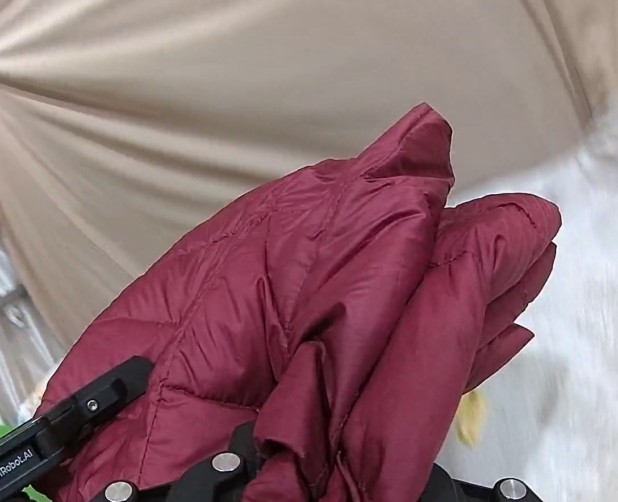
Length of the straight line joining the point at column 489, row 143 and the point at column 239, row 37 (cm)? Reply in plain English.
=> Roughly 41.2 centimeters.
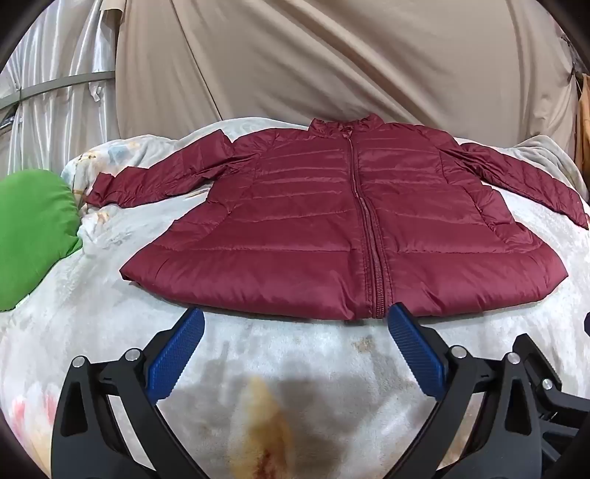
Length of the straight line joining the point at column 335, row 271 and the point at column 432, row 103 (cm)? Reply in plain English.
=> Roughly 58.3 centimeters.
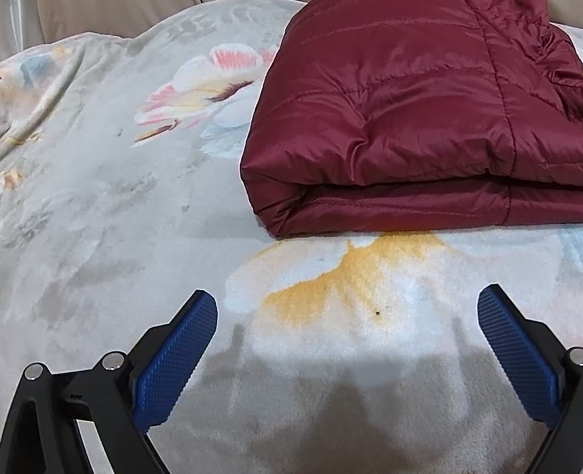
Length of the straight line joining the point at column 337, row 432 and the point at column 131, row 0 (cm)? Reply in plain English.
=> Roughly 73.1 centimeters.
